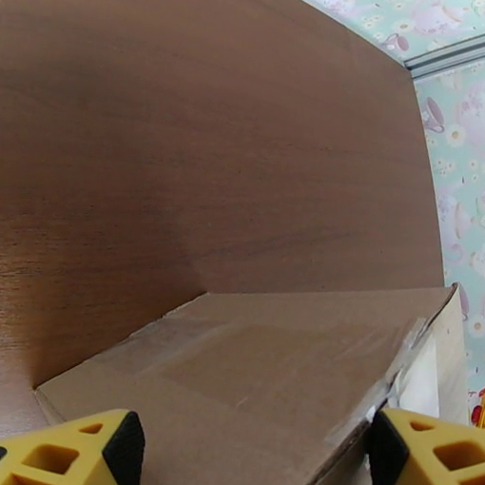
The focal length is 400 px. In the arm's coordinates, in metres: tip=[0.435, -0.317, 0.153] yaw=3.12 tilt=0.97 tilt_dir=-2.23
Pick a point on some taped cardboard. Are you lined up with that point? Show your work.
Taped cardboard: at (261, 375)
Spot straight below the gripper: (177, 397)
Gap right in the picture ≈ 0.024 m
Gap up in the picture ≈ 0.008 m
Picture right, in the arm's axes = (cos(yaw), sin(yaw)) = (cos(3.12), sin(3.12)) = (-1.000, 0.022)
Picture up, in the arm's axes = (-sin(yaw), cos(yaw)) = (-0.022, -1.000)
Move = gap right * picture right + gap up * picture up = 0.024 * (-1.000, 0.022) + 0.008 * (-0.022, -1.000) = (-0.024, -0.007) m
Goal = tip + move = (0.435, -0.317) + (-0.024, -0.007) = (0.411, -0.324) m
Distance to move = sqrt((-0.024)^2 + (-0.007)^2) = 0.025 m
Lined up (within 0.02 m)? 0.025 >= 0.02, so no
